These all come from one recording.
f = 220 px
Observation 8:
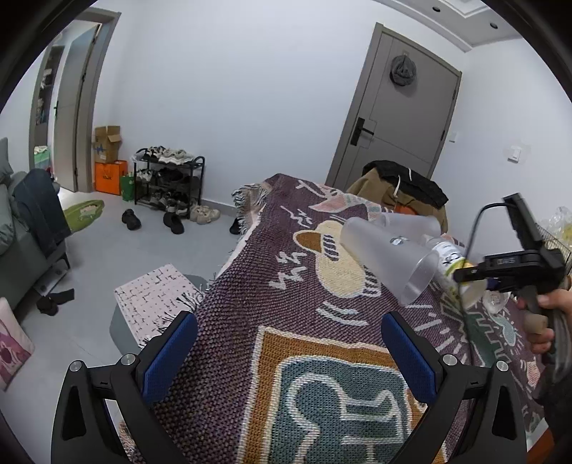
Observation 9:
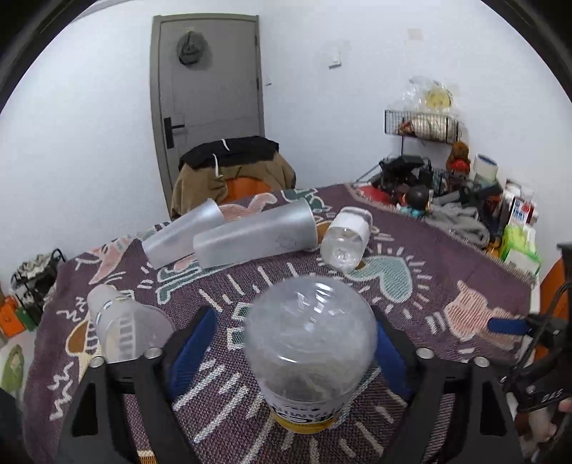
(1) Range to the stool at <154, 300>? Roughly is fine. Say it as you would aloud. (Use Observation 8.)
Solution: fifty centimetres
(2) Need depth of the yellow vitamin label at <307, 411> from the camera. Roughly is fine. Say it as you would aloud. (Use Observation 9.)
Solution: nine centimetres
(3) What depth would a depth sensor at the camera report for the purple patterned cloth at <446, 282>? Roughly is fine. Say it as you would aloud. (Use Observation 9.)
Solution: twenty-seven centimetres
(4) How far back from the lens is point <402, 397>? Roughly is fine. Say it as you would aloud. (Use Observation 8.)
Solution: fourteen centimetres
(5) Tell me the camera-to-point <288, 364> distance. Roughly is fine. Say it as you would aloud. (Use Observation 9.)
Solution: eight centimetres
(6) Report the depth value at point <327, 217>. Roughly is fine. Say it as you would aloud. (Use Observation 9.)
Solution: forty-eight centimetres
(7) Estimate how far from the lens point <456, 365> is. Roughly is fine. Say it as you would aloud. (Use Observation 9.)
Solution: six centimetres
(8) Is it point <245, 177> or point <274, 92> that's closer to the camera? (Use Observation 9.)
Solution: point <245, 177>
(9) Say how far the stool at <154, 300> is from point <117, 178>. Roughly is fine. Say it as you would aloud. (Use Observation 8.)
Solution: one hundred eighty-eight centimetres
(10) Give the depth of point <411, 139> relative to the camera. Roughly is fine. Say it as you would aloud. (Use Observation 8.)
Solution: one hundred forty-three centimetres
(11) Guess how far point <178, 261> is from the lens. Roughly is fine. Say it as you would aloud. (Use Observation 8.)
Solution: one hundred twenty-seven centimetres
